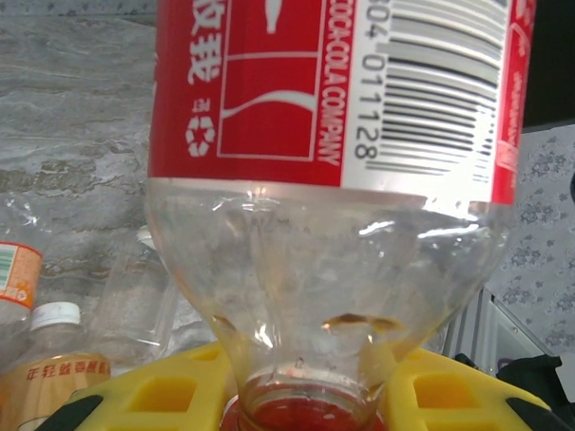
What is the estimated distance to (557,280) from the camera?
2.086 feet

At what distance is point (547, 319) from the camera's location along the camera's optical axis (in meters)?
0.673

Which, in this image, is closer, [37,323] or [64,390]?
[64,390]

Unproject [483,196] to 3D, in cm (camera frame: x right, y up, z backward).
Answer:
(3.2, 0.3, -6.0)

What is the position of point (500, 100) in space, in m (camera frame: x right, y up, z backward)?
(0.035, 0.019, -0.059)

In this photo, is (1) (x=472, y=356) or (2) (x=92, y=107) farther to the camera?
(1) (x=472, y=356)

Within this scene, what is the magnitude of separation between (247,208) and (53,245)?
340 mm

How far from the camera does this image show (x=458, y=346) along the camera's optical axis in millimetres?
558

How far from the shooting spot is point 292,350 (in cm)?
6.0

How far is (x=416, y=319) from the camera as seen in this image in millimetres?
61

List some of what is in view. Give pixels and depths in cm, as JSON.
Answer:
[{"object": "red-label bottle", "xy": [330, 266], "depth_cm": 5.7}]

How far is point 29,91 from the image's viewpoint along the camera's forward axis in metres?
0.412

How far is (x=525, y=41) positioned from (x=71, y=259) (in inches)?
14.23

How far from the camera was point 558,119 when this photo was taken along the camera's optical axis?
93mm

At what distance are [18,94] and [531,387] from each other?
620mm

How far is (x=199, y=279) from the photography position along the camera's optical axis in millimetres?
63

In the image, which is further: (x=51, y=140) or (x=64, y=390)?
(x=51, y=140)

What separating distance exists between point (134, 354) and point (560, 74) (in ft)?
1.094
